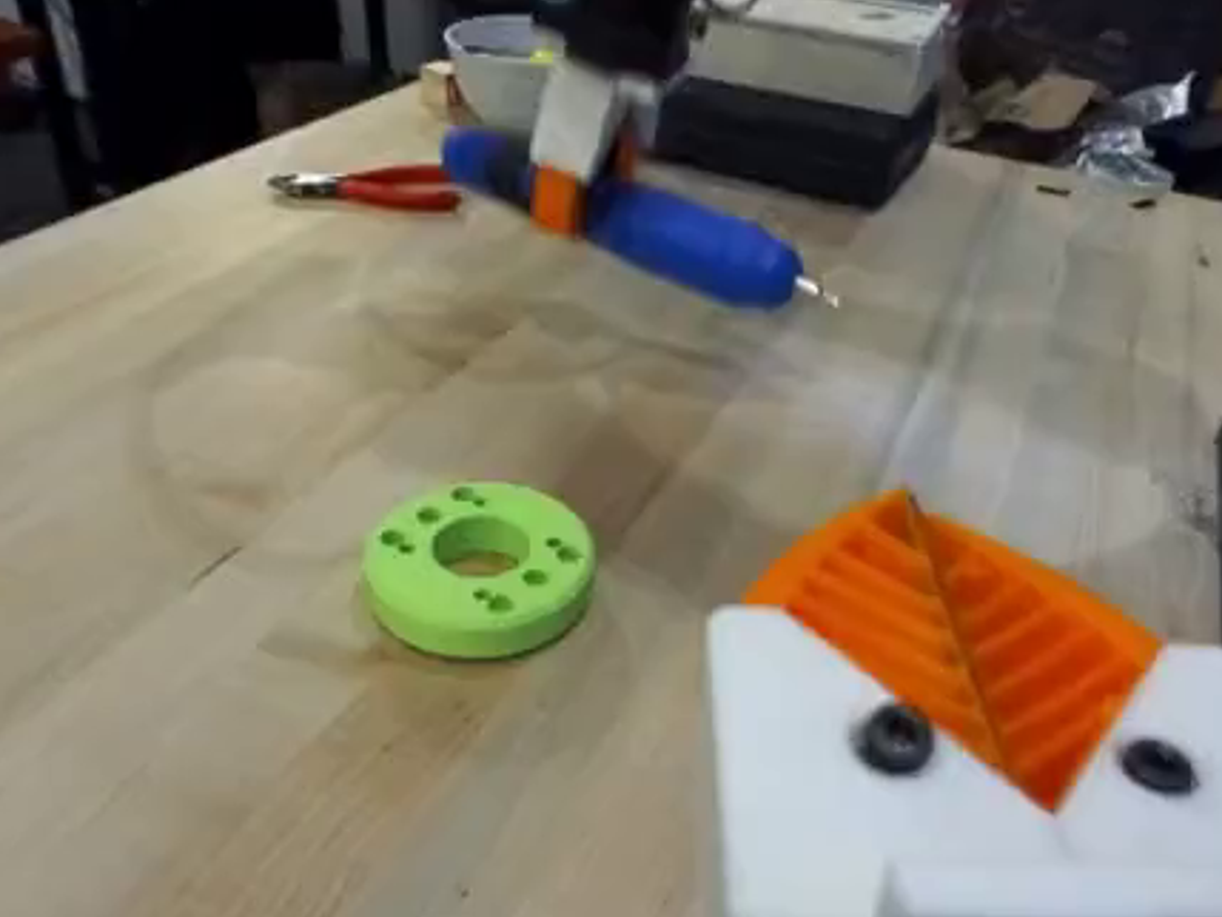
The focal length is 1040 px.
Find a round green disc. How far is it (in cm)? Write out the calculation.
Position in the image: (479, 553)
Edges: (363, 570), (591, 570)
Span in pixels = 591 - 363 = 228 px
True span ≈ 8.5 cm
Distance from the camera = focal length · true span / span in pixels = 1040 · 8.5 / 228 = 38.8 cm
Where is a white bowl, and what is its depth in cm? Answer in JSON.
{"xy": [499, 81], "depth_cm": 78.7}
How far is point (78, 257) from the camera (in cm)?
61.5
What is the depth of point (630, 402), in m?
0.533
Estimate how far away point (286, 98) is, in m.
1.199
